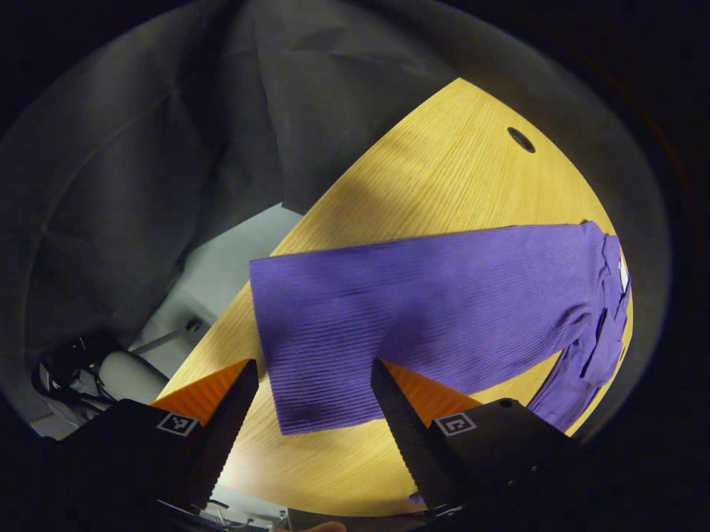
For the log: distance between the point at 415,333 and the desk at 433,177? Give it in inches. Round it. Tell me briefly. 5 in or so.
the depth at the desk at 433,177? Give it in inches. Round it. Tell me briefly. Estimated at 6 in.
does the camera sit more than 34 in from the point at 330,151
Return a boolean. False
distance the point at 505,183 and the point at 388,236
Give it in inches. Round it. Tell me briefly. Roughly 6 in in a straight line.
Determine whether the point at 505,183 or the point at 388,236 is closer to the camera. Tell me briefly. The point at 388,236 is nearer the lens.
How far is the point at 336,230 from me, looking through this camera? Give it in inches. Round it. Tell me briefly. I'd say 5 in.
